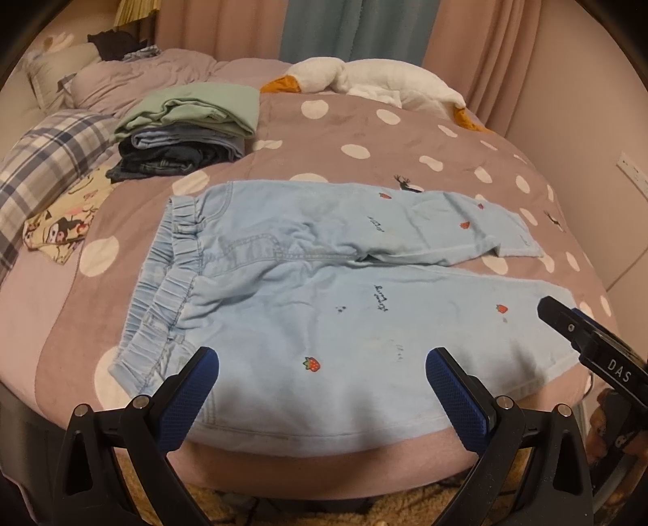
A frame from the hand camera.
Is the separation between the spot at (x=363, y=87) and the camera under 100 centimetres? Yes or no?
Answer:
yes
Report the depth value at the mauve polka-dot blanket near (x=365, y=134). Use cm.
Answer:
53.5 centimetres.
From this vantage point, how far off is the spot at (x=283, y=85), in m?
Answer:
It's 0.594 metres away.
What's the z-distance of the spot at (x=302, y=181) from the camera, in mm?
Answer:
It's 365 millimetres away.
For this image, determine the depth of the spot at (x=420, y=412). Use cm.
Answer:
I'd estimate 19.1 centimetres.
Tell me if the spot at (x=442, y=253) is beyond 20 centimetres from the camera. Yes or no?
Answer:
yes
